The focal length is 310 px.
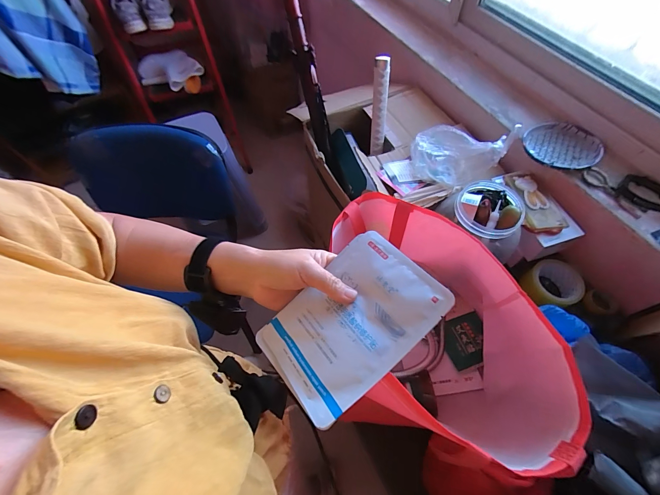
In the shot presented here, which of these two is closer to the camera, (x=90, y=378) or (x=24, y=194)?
(x=90, y=378)

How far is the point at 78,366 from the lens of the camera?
7.76 inches

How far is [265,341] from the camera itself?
1.072 feet

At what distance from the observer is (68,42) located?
1.218 m

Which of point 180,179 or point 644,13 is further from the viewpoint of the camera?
point 644,13

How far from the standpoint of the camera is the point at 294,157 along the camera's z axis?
1858 millimetres

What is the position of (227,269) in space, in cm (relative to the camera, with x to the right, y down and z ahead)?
(-11.0, 2.4, 33.1)

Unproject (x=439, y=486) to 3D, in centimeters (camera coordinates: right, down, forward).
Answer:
(16.7, 36.6, 46.9)

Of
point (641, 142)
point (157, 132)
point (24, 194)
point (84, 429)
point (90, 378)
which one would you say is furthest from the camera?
point (157, 132)

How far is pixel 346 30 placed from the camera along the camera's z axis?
1.113 m

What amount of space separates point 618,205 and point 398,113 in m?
0.561

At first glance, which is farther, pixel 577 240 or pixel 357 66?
pixel 357 66

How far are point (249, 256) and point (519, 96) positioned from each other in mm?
791

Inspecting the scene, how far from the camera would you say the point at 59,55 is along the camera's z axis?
1210 mm

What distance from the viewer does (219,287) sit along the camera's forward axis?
344 mm

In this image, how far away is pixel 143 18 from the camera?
129.1 centimetres

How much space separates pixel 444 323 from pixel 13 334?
2.079 ft

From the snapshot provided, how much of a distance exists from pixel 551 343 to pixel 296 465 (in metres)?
0.815

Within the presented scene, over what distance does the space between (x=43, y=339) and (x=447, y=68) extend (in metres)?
0.962

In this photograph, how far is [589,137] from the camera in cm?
66.0

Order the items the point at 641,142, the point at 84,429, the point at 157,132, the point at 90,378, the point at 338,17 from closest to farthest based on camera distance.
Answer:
the point at 84,429
the point at 90,378
the point at 641,142
the point at 157,132
the point at 338,17

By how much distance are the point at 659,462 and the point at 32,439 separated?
2.089ft

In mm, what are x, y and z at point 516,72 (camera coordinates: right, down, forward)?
(451, -423, 740)
